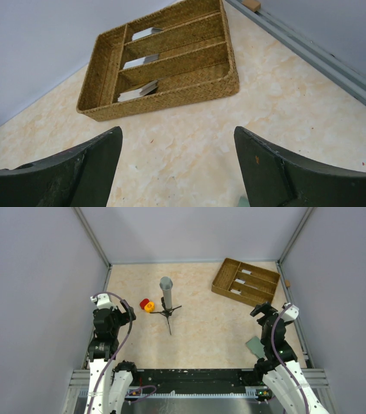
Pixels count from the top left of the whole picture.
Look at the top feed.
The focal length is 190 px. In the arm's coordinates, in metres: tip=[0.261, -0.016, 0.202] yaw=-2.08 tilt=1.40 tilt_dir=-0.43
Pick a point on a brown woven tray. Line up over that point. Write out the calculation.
Brown woven tray: pixel (194, 92)
Where the gripper would land: (225, 171)
Error right in the image ≈ -0.035 m
Error up in the image ≈ 0.132 m
Image right, in the arm's axes = (cos(yaw), sin(yaw)) = (cos(-2.08), sin(-2.08)) = (-0.487, -0.873)
Image up, in the arm's axes = (-sin(yaw), cos(yaw)) = (0.873, -0.487)
Move = error right × image right + error up × image up = -0.035 × (-0.487, -0.873) + 0.132 × (0.873, -0.487) = (0.132, -0.034) m
New position = tip + move = (0.261, -0.016) + (0.132, -0.034) = (0.393, -0.050) m
Distance to move = √(0.132² + (-0.034)²) = 0.136 m
Lined up to begin with (within 0.02 m)? 0.136 ≥ 0.02, so no
